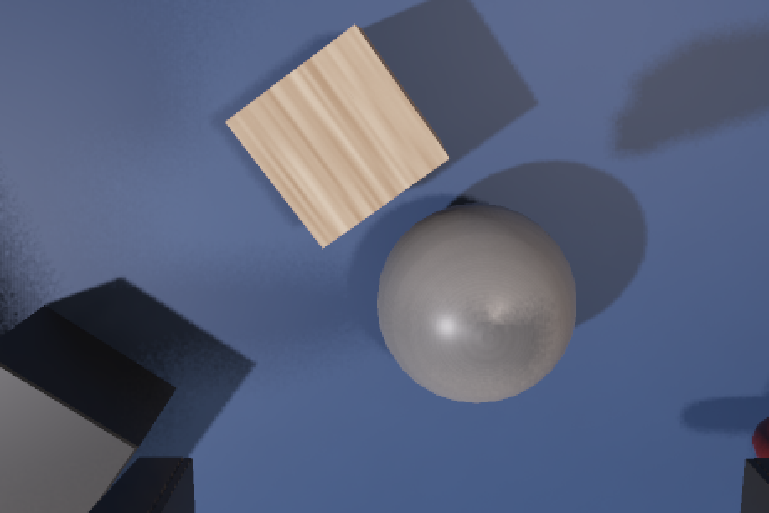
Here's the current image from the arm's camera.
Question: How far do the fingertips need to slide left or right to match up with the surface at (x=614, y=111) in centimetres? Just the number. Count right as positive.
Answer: 6.4

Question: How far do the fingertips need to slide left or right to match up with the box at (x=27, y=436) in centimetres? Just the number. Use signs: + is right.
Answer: -13.5

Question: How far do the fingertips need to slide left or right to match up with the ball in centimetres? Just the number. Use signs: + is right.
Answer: 1.0

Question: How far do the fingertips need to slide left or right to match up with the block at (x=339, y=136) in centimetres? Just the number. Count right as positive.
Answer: -3.1

